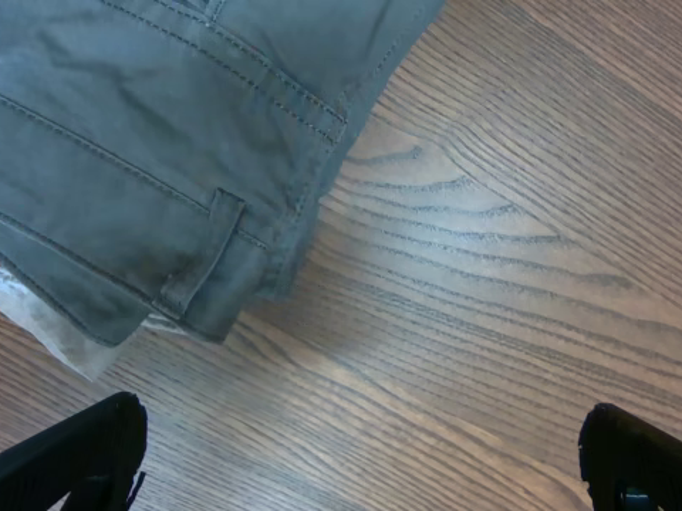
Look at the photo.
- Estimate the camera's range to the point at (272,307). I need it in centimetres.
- 25 cm
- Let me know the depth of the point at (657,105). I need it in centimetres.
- 25 cm
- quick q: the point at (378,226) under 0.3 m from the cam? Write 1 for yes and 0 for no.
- 1
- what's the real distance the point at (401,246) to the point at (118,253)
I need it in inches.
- 5 in
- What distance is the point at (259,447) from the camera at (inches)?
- 10 in
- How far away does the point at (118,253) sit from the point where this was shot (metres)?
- 0.16 m
